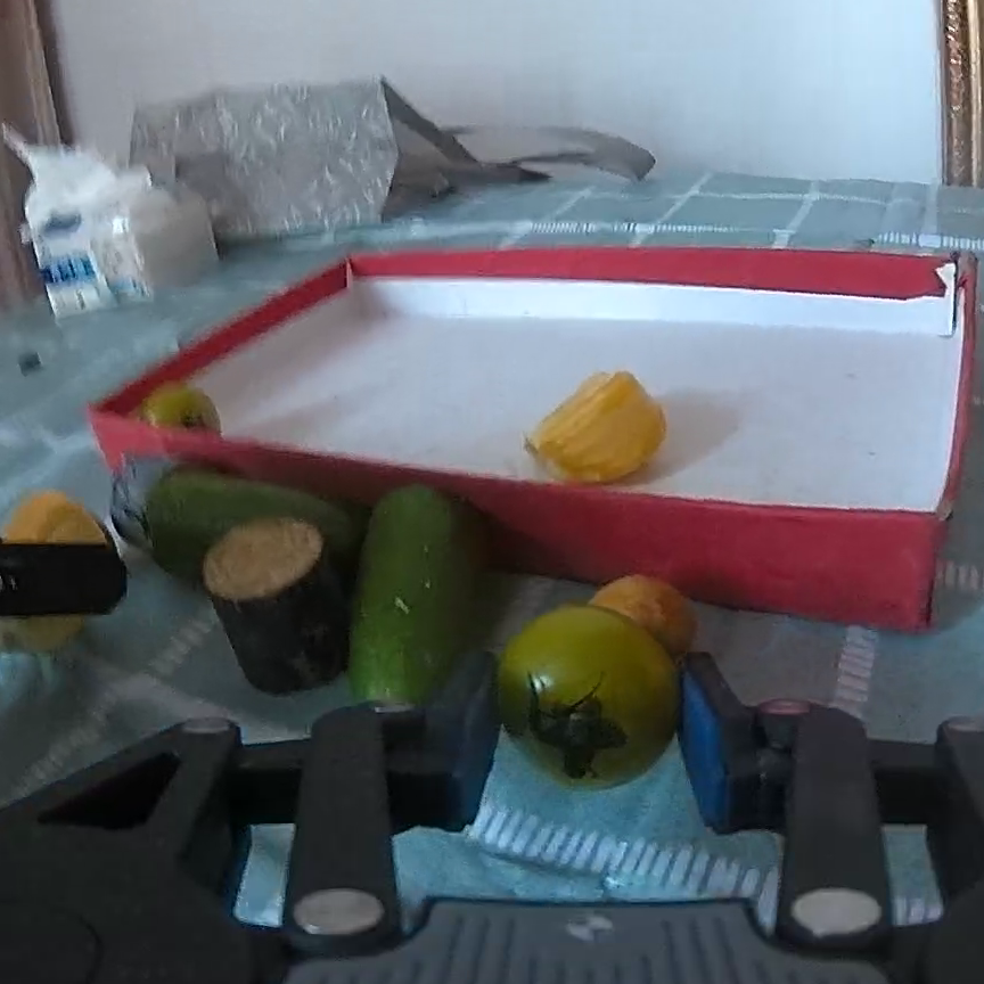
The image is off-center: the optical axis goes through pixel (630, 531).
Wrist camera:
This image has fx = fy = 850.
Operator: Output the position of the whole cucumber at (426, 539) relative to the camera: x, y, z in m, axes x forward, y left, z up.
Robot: (0.205, 0.040, -0.018)
